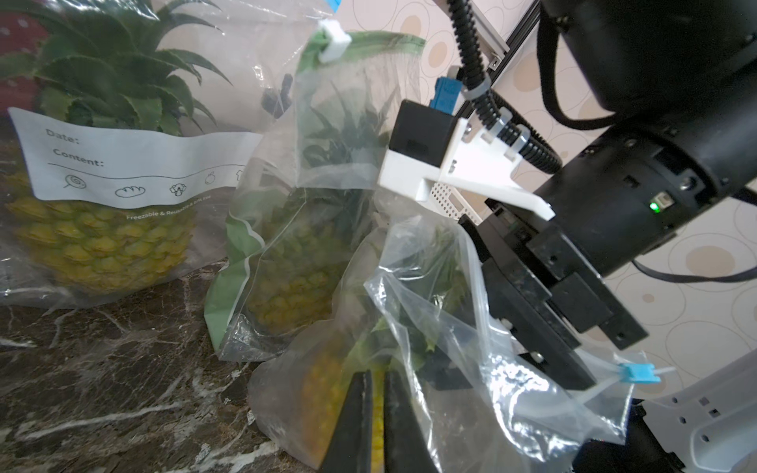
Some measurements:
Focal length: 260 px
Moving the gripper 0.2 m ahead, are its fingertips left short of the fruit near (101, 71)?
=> Nope
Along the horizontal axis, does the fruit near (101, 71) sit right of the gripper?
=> Nope
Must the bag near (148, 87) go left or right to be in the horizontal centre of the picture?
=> Right
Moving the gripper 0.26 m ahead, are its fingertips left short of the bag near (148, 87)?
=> Nope
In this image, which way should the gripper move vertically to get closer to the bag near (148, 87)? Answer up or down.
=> Up
